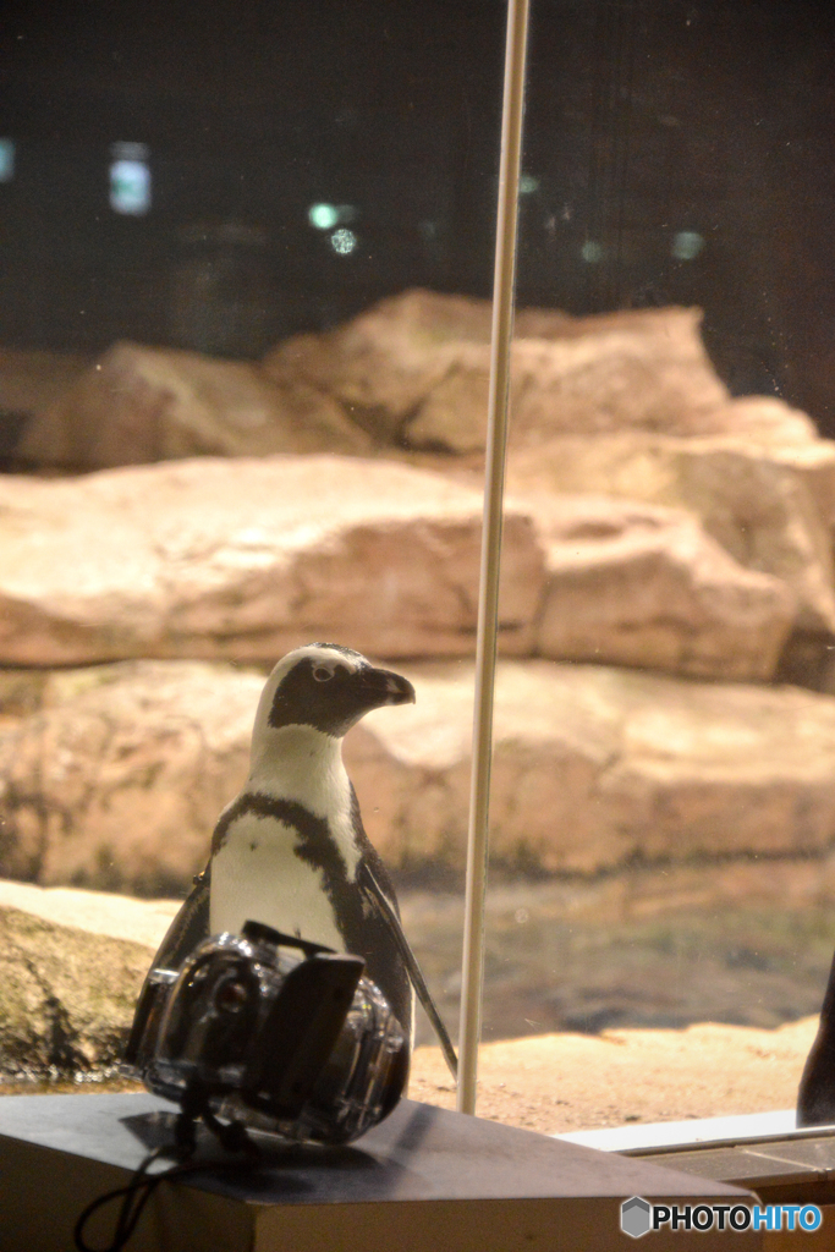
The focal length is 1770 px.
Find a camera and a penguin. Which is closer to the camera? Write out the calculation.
Camera: at (270, 1037), depth ≈ 108.0 cm
Penguin: at (307, 832), depth ≈ 161.1 cm
Depths: 108.0 < 161.1
Answer: camera
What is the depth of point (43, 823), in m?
1.997
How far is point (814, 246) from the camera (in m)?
2.153
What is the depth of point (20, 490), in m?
2.017
